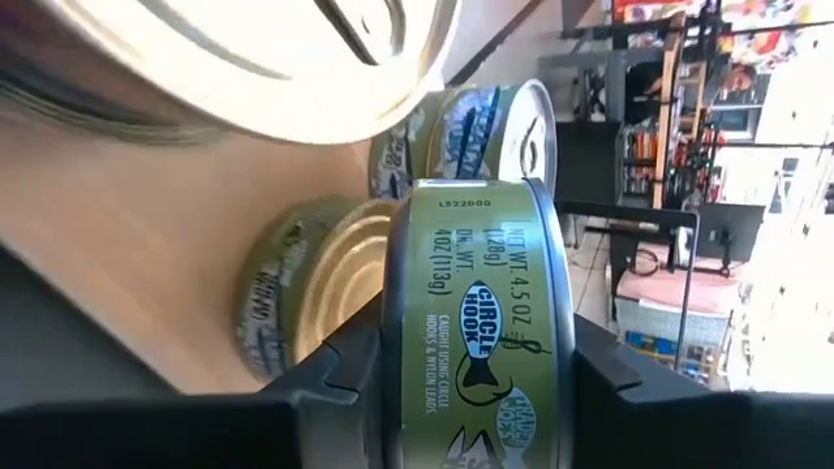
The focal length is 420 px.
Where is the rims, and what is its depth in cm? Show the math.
Location: (395, 351)
Edges: (383, 323), (572, 323)
Size in the image = 572 − 383 = 189 px
True size ≈ 3.5 cm
Depth = focal length × true size / size in the image = 420 × 3.5 / 189 = 7.8 cm
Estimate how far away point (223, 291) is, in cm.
14.6
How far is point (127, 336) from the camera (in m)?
0.122
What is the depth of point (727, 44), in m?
3.158
